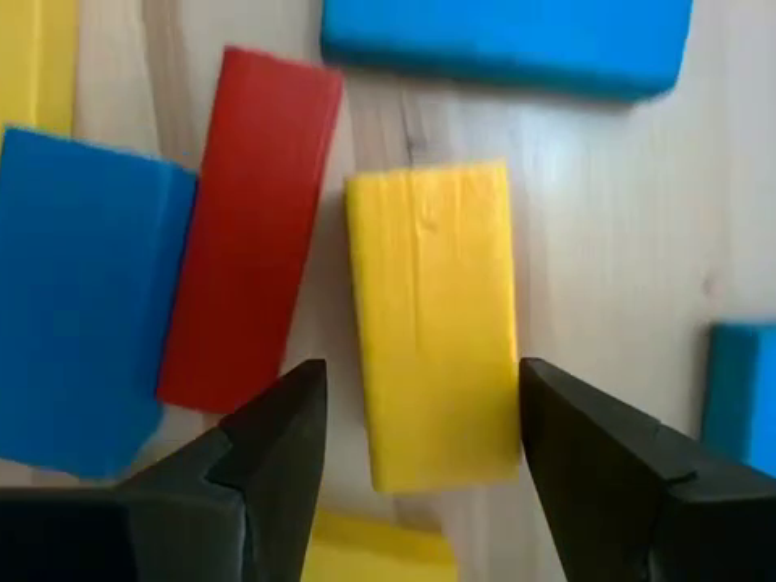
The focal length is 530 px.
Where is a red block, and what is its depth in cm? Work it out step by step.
Pixel: (248, 223)
Endpoints: (210, 412), (286, 60)
Size in pixels = √((286 − 210)² + (412 − 60)²) = 360 px
True size ≈ 7.3 cm
Depth = focal length × true size ÷ size in pixels = 530 × 7.3 ÷ 360 = 10.7 cm
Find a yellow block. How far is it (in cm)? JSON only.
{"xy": [432, 320], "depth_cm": 9.6}
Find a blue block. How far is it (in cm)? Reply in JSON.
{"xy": [65, 303], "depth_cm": 9.3}
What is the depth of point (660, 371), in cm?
13.2
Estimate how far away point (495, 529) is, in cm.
13.5
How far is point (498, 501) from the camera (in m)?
0.134
